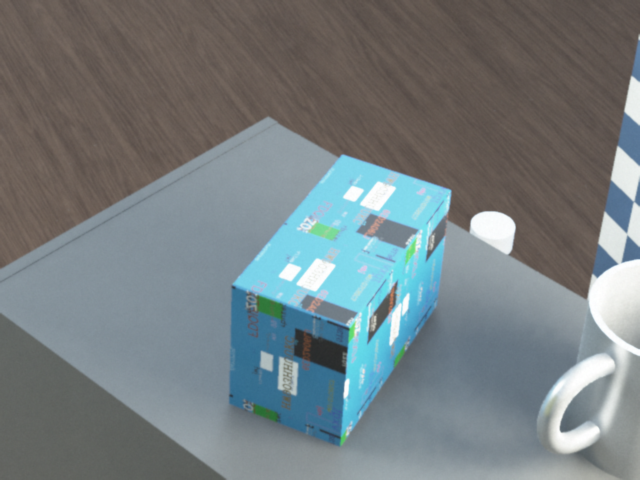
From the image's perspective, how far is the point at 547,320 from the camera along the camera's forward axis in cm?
87.1

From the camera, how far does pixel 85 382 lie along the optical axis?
0.826 m

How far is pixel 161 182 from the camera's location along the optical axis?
946mm

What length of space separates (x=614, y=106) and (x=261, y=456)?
2.084 metres

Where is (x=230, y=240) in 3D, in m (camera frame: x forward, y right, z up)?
(0.909, -0.049, 0.000)

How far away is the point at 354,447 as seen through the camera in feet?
2.602

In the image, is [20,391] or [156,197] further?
[156,197]

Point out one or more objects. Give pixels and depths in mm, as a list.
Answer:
- mug (603, 381): 762 mm

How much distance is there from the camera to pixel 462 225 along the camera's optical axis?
2.509 metres

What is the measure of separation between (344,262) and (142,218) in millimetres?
180

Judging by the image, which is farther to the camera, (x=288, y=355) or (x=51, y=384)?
(x=51, y=384)

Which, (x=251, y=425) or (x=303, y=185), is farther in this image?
(x=303, y=185)

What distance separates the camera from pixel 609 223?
157.1cm

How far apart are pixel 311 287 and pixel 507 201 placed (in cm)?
182.2

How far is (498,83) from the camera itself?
9.236 ft

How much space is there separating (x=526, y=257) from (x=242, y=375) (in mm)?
1698

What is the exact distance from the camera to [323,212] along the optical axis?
31.80 inches

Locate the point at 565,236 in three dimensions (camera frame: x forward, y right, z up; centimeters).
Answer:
(250.1, 36.6, 0.5)
